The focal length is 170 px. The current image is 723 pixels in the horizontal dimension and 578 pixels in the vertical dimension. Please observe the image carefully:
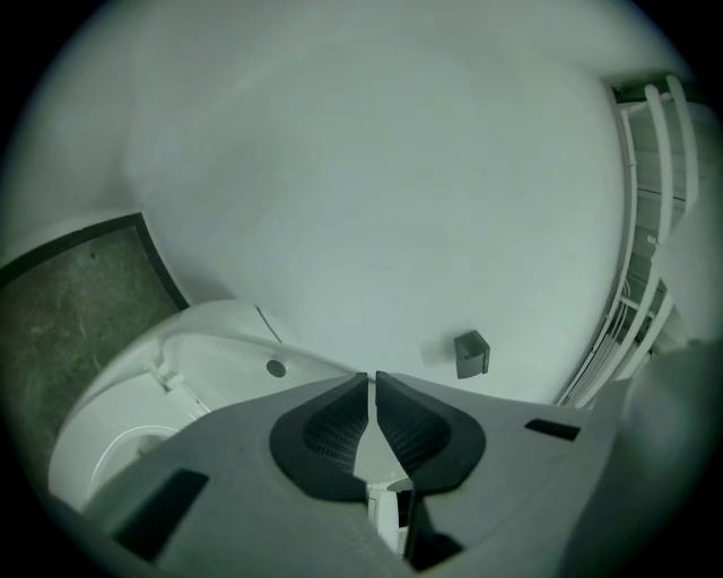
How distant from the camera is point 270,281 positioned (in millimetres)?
473

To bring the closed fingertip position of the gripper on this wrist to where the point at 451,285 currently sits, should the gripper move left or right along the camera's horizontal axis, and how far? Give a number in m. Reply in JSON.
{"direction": "right", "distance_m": 0.258}

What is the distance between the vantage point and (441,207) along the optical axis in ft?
1.34

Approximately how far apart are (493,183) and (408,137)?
0.27m

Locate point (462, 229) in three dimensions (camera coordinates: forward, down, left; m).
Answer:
(0.437, -0.171, -0.271)

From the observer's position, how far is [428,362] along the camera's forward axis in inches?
25.93

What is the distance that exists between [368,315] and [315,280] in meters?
0.20

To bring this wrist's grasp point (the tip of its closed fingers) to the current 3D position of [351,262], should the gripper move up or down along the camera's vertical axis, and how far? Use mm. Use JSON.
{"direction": "up", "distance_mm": 128}

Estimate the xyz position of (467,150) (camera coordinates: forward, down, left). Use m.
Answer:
(0.340, -0.370, -0.264)

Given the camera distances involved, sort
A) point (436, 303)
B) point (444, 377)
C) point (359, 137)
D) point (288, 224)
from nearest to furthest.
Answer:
point (359, 137) → point (288, 224) → point (436, 303) → point (444, 377)

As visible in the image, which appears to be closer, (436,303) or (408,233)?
(408,233)

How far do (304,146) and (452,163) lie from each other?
0.37 metres

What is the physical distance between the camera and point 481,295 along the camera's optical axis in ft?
1.75

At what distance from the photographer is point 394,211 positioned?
1.351 feet

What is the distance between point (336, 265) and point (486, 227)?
1.505 feet

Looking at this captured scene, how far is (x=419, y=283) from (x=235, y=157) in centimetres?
63.1

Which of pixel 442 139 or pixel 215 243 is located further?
pixel 215 243

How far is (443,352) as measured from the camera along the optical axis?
640 millimetres

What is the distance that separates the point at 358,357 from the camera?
617 mm

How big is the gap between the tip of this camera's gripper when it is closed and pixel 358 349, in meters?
0.52

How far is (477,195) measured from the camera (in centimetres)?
39.5

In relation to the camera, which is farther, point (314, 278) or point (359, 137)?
point (314, 278)

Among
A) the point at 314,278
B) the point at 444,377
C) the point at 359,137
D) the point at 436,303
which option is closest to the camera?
the point at 359,137

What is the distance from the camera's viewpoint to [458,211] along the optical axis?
0.41 m

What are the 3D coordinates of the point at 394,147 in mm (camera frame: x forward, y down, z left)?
(340, -345, -66)

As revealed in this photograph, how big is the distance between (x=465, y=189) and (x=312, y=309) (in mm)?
572

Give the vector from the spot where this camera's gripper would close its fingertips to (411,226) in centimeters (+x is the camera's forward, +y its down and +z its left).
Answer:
(32.0, -22.1, -10.9)
